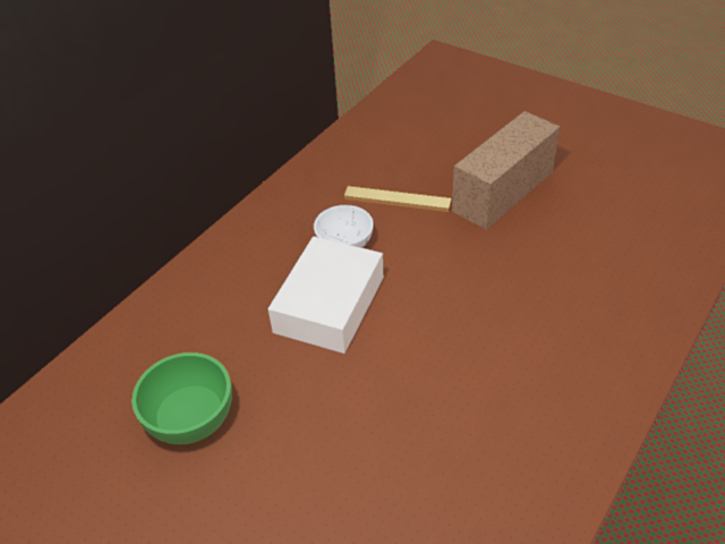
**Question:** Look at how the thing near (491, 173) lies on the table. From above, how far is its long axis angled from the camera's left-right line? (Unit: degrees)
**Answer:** 47

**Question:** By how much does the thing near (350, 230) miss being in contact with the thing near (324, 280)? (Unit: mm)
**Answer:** 5

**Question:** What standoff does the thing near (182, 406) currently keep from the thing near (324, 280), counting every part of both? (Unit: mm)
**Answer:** 98

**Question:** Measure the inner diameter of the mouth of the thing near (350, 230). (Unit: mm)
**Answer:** 79

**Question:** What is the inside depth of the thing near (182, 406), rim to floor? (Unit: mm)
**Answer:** 44

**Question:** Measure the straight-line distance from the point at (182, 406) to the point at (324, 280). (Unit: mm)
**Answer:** 239

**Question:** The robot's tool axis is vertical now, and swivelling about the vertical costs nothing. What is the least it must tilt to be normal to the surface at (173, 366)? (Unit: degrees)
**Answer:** 82

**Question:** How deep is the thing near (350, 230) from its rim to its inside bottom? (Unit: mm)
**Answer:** 32

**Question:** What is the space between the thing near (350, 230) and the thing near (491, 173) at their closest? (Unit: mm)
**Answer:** 130

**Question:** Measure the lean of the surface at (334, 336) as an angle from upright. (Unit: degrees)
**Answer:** 0

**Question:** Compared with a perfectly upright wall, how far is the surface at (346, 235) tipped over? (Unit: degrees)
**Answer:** 88

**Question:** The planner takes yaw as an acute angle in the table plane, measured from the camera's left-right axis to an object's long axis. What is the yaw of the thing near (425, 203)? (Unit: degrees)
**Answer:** 13

